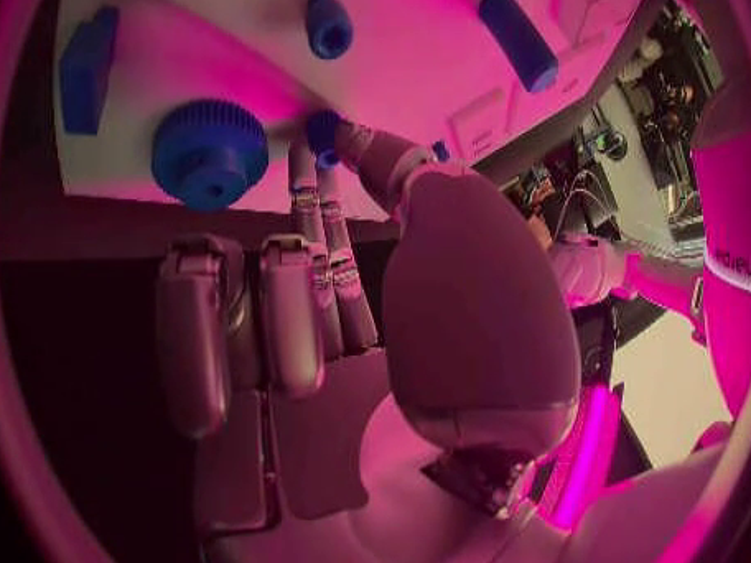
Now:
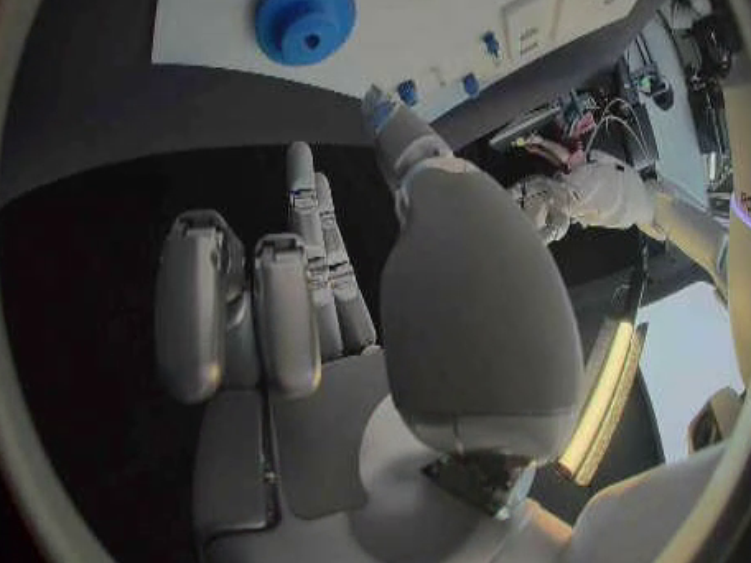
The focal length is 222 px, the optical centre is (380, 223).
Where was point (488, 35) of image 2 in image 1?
[437, 144]
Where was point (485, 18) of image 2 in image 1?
[431, 131]
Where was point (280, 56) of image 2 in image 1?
[185, 202]
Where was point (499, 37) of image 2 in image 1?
[449, 145]
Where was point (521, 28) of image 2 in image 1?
[472, 134]
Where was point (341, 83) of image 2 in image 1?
[272, 205]
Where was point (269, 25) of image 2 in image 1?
[167, 173]
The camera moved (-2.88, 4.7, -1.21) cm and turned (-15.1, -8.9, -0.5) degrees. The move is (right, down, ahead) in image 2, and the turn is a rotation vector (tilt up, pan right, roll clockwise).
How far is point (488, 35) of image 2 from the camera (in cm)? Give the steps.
Same point in image 1: (437, 144)
Lens distortion: too large to triangulate
Depth ≈ 18.4 cm
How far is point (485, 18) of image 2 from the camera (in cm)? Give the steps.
Same point in image 1: (431, 131)
Lens distortion: too large to triangulate
Depth ≈ 16.1 cm
